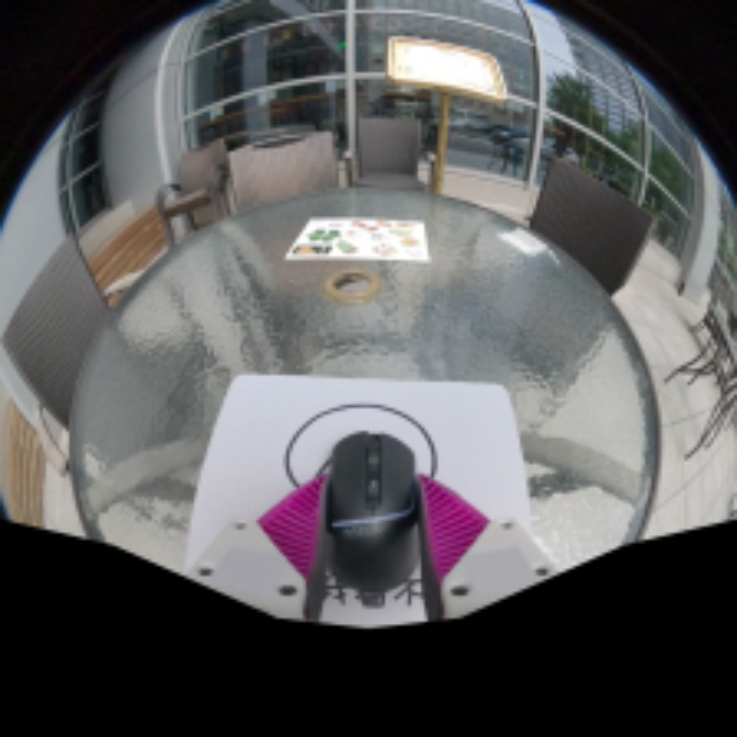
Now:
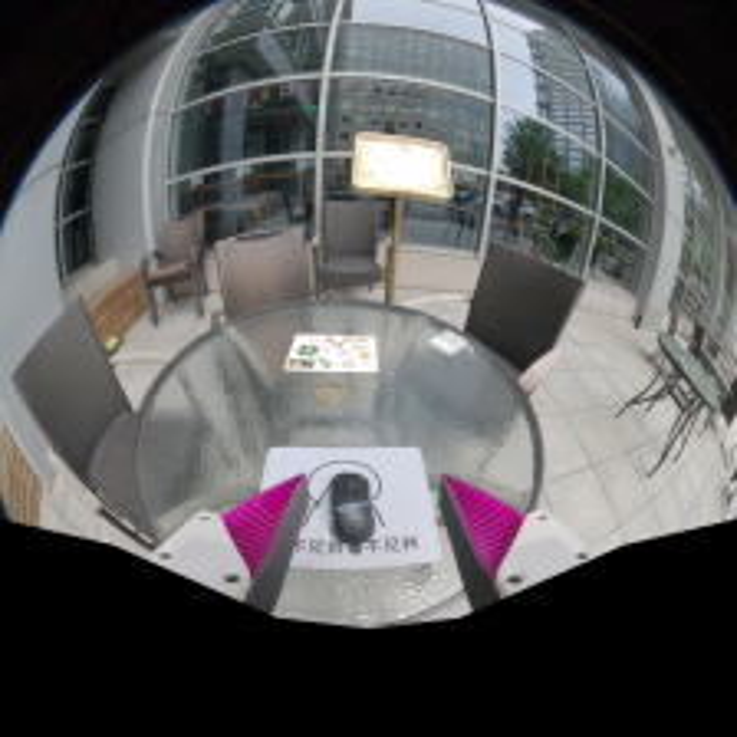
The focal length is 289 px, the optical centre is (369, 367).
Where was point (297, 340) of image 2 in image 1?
[311, 225]
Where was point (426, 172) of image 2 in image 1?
[474, 74]
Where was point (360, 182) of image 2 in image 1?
[396, 75]
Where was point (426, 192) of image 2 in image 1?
[475, 90]
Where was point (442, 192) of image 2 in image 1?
[494, 93]
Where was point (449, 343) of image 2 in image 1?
[524, 243]
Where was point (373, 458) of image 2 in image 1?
[423, 401]
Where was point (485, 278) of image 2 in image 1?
[547, 193]
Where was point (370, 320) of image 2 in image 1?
[415, 207]
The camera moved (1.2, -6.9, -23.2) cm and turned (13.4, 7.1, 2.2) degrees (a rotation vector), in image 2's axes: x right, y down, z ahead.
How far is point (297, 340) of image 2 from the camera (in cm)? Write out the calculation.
Match in image 1: (311, 225)
Lens distortion: too large to triangulate
Estimated depth ≈ 74.9 cm
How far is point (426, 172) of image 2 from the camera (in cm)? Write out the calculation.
Match in image 1: (474, 74)
Lens distortion: too large to triangulate
Estimated depth ≈ 101.4 cm
